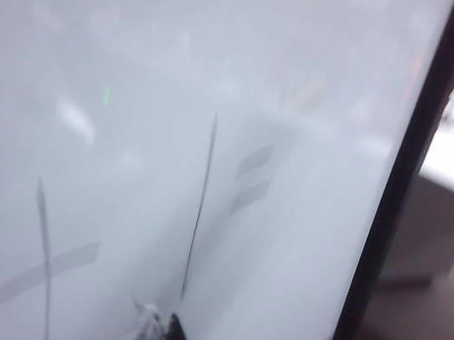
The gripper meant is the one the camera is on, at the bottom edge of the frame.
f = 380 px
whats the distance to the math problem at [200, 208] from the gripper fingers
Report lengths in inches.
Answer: 6.2 in
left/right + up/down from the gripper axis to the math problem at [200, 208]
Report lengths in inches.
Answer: 0.3 in right, then 2.4 in down
